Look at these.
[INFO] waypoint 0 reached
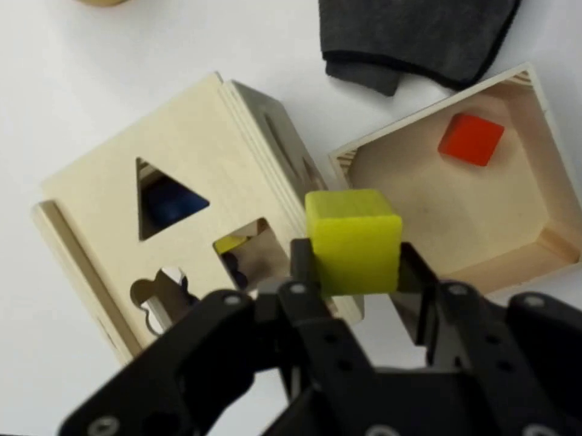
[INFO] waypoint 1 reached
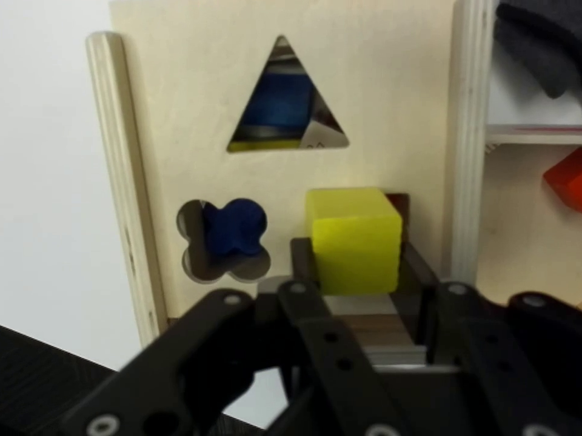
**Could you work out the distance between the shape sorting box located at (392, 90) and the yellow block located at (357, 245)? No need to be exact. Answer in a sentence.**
The shape sorting box located at (392, 90) and the yellow block located at (357, 245) sit about 6cm from each other.

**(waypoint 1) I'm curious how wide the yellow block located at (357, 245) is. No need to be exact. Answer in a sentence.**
Side to side, the width of the yellow block located at (357, 245) is about 3cm.

